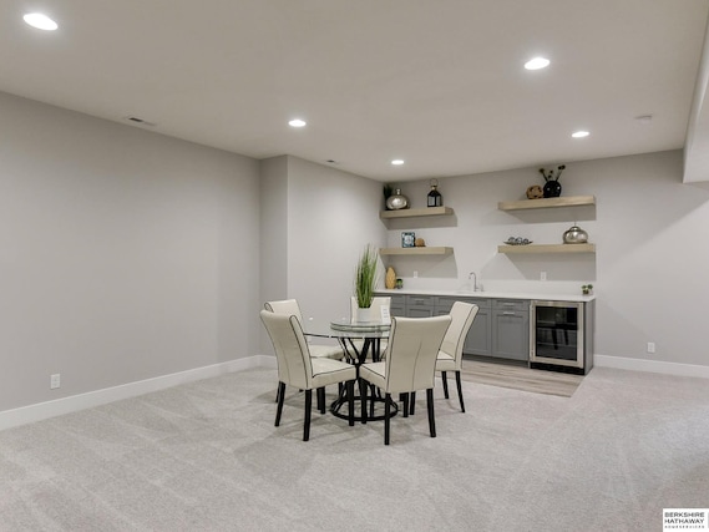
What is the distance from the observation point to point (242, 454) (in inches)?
122

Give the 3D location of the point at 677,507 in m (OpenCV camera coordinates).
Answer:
(1.70, 1.27, 2.43)

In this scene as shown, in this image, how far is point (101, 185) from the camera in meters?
4.28

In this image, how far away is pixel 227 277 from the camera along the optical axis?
5.47 m

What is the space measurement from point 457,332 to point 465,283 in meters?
2.88

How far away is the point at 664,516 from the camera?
2.33 metres

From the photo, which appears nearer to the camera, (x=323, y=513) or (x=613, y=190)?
(x=323, y=513)

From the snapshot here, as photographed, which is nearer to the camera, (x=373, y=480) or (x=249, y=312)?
(x=373, y=480)

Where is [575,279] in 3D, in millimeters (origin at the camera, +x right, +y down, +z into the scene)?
(2884, 179, 6032)

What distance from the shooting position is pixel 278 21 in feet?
8.39

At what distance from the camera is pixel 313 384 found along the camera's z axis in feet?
11.1

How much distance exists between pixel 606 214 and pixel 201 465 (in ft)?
17.7

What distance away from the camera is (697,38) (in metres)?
2.70

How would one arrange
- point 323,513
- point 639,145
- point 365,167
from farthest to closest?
1. point 365,167
2. point 639,145
3. point 323,513

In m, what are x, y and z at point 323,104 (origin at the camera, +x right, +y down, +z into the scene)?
(-0.26, -1.36, 3.87)

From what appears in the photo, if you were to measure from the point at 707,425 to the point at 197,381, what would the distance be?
4.70 m

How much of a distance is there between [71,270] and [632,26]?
14.9 feet

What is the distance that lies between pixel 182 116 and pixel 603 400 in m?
4.73

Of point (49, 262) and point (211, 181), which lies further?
point (211, 181)

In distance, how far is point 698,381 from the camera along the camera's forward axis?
502 cm

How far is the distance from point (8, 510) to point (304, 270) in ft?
12.6

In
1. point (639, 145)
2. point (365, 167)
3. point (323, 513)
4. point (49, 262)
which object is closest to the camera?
point (323, 513)

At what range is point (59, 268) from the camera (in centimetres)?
397
